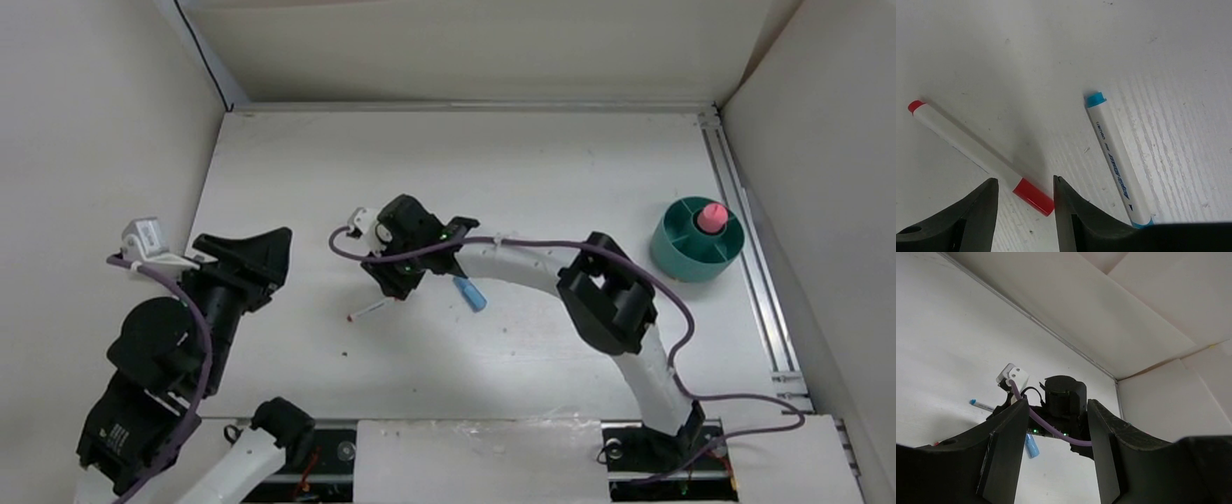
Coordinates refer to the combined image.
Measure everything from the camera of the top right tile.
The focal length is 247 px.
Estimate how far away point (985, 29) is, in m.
0.161
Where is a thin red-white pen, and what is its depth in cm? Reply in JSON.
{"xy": [974, 152], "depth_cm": 17.4}
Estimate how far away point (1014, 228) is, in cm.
18.4
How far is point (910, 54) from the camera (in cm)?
16.9
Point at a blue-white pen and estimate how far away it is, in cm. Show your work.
Location: (1116, 159)
Opposite edges: (1107, 163), (1128, 155)
Size in the image = √((1128 − 1107)² + (163 − 155)²) = 22 px
Real size ≈ 1.4 cm
Depth = focal length × real size ÷ size in the image = 247 × 1.4 ÷ 22 = 15.7 cm
